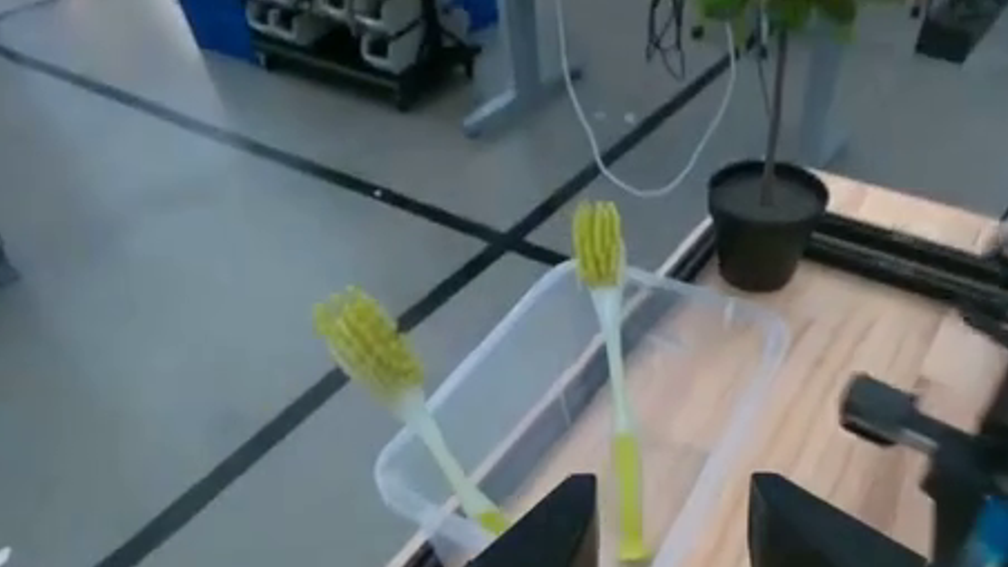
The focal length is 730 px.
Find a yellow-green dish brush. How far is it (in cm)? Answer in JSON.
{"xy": [598, 246], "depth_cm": 51.0}
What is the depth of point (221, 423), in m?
1.818
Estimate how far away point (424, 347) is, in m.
2.002
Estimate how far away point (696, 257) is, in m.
0.786
